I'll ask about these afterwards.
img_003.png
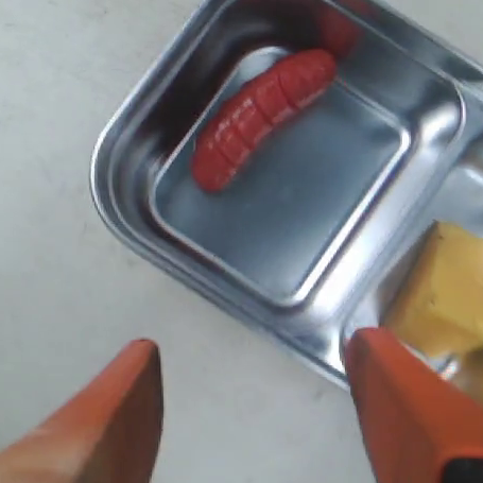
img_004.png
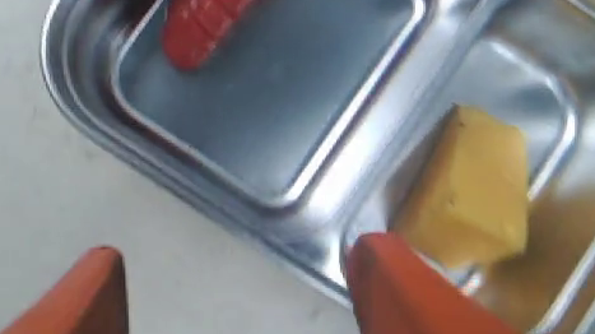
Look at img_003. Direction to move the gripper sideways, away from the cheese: left.
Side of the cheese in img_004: right.
